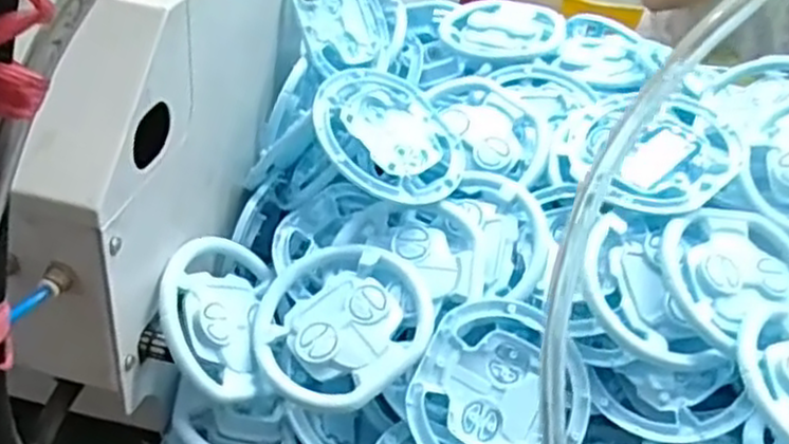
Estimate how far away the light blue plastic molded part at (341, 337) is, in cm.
45.7
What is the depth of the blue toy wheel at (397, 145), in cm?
50.3
